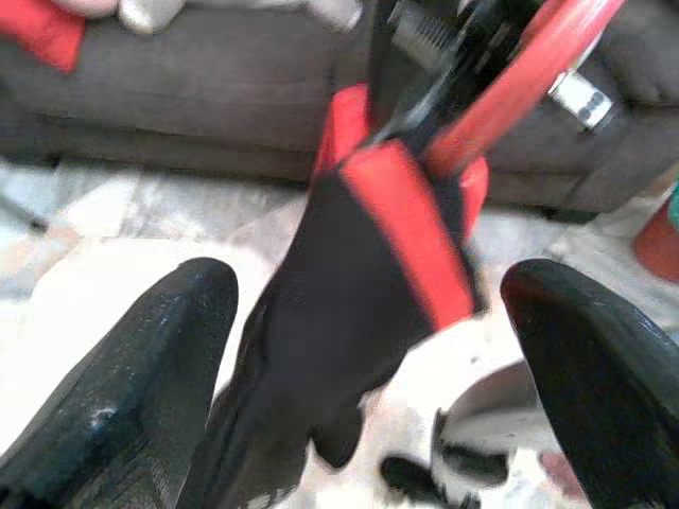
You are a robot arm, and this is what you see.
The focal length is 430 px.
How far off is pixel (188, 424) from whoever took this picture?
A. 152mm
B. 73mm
B
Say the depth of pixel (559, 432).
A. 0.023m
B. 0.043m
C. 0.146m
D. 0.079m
D
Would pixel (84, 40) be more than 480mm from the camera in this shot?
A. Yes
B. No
A
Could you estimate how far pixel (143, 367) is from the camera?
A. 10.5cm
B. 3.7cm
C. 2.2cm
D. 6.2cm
D
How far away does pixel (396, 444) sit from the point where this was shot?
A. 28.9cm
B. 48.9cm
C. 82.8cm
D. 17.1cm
C
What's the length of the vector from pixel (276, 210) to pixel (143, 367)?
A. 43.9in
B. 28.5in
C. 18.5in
A
